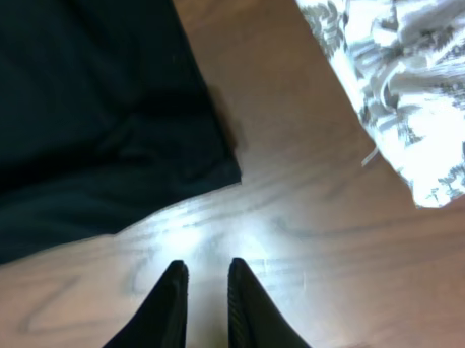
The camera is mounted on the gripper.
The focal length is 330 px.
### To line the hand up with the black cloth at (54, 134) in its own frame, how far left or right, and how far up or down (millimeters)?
The sideways and vertical offset from the gripper's axis to the black cloth at (54, 134) is 136 mm to the left and 25 mm down.

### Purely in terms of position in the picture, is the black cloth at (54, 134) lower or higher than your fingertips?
In the picture, the black cloth at (54, 134) appears higher than the fingertips.

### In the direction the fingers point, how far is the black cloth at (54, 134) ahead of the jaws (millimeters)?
The axial distance from the jaws to the black cloth at (54, 134) is 199 mm.

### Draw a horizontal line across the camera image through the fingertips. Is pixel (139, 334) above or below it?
Pixel (139, 334) appears below the fingertips in the camera image.

